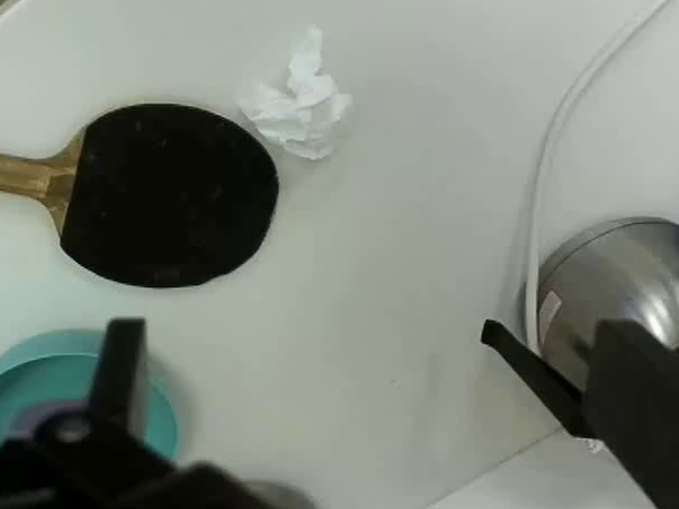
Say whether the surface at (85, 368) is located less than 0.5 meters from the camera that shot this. nope
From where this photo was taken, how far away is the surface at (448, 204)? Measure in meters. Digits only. 0.698
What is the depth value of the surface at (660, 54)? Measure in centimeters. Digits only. 68.0
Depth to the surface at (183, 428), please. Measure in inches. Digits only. 29.2
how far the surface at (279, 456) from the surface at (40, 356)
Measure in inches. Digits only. 11.2
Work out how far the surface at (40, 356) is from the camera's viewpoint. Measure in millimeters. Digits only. 599
